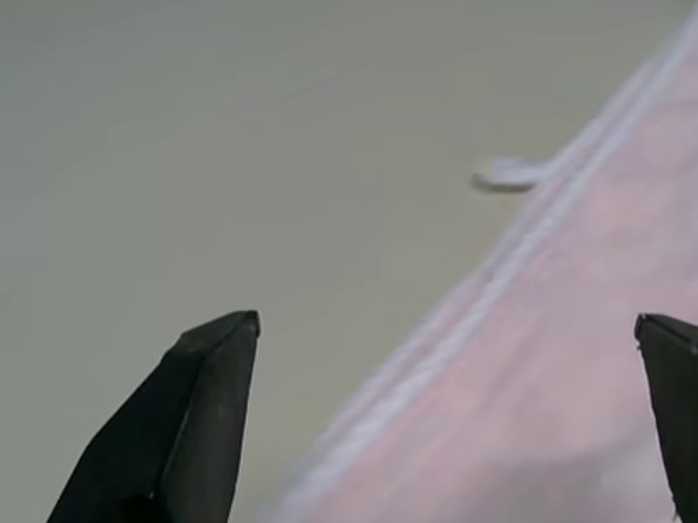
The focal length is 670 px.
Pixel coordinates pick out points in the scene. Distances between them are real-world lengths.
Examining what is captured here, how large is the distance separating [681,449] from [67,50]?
547 millimetres

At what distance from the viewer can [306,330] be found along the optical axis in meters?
0.285

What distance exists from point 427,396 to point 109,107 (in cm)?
31.8

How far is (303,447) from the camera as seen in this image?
245 millimetres

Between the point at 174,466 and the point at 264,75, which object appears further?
the point at 264,75

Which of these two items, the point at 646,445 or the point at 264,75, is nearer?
the point at 646,445

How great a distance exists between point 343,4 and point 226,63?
0.357 ft

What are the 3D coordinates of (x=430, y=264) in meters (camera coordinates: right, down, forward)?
(0.037, 0.002, 0.300)

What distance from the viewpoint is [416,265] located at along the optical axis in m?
0.301

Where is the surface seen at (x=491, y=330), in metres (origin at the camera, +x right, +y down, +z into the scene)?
(0.057, 0.028, 0.264)

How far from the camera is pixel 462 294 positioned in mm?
282

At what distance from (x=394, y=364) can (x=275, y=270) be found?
8.1 cm

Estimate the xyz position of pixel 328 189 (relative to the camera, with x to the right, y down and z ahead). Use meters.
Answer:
(-0.010, -0.037, 0.352)

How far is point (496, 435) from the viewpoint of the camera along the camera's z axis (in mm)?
230

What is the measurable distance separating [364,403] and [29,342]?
0.523 feet

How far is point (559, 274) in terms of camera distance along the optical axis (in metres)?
0.276

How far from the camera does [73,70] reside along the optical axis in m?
0.507

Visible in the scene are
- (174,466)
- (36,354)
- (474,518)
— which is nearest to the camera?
(174,466)

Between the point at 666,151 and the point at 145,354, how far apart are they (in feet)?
0.865

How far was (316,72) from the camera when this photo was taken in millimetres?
445

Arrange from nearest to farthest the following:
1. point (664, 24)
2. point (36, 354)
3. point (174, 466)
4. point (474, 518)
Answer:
point (174, 466)
point (474, 518)
point (36, 354)
point (664, 24)

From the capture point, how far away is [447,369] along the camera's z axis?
0.256 m

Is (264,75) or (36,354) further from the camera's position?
(264,75)
